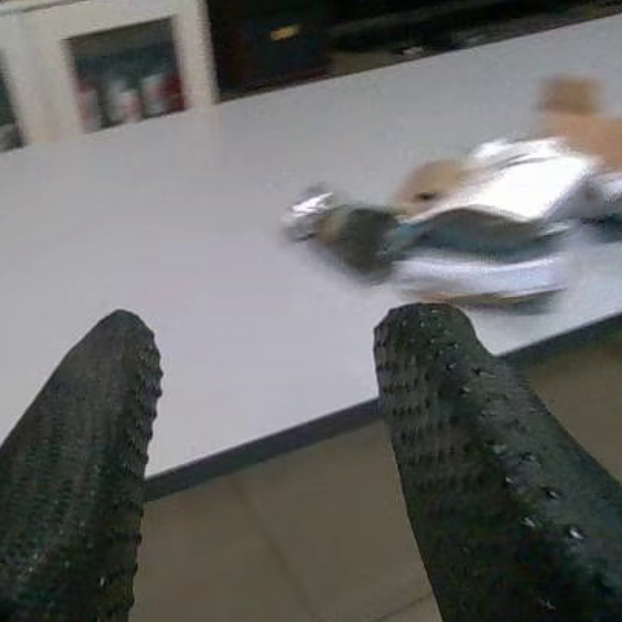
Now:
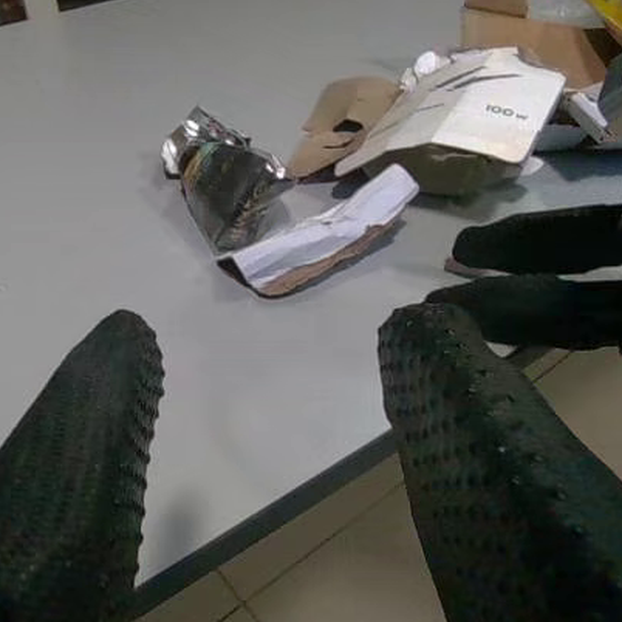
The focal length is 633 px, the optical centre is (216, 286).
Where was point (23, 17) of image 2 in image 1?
[186, 107]
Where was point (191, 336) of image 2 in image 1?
[270, 331]
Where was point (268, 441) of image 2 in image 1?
[309, 395]
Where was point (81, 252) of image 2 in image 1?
[204, 276]
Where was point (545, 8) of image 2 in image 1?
out of view
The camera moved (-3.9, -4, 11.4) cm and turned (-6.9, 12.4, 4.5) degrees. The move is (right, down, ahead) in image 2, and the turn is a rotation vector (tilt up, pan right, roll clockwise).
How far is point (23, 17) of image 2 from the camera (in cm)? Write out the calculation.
Same point in image 1: (186, 107)
Lens distortion: small
With the camera's turn undone = (186, 107) rotated by (6.9, -12.4, -4.5) degrees = (22, 21)
Parallax in y = 21 - 17 = 4 px, too small to triangulate
Depth by eye: about 111.9 cm
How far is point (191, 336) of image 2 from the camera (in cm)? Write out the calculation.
Same point in image 1: (270, 331)
Lens distortion: small
With the camera's turn undone = (270, 331) rotated by (6.9, -12.4, -4.5) degrees = (133, 256)
Parallax in y = 256 - 336 = -80 px
Pixels from centre = 256 - 286 = -30 px
Depth = (focal length * move down - pixels from centre * move ahead) / parallax = (633 * (-4) - (-30) * 11.4) / (-80) = (-2532 - (-342)) / (-80) = -2190 / (-80) = 27.4 cm
